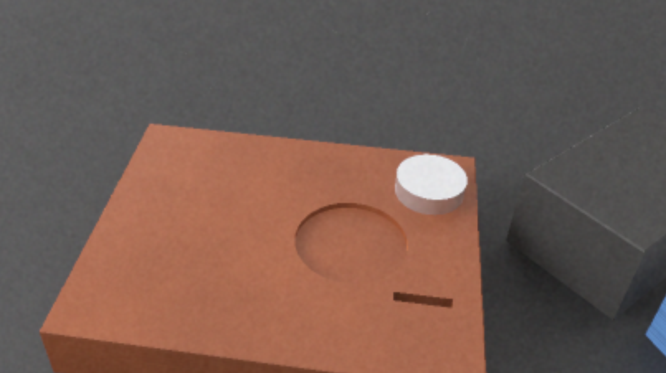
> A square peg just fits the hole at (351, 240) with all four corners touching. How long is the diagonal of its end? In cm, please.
5.3 centimetres
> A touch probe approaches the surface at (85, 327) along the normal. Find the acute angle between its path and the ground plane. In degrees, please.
89°
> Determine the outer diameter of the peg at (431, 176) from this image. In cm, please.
3.4 centimetres
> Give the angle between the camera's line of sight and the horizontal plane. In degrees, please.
41°
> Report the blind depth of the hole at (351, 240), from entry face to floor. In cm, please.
0.3 centimetres
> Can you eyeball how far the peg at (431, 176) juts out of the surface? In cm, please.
1.0 centimetres
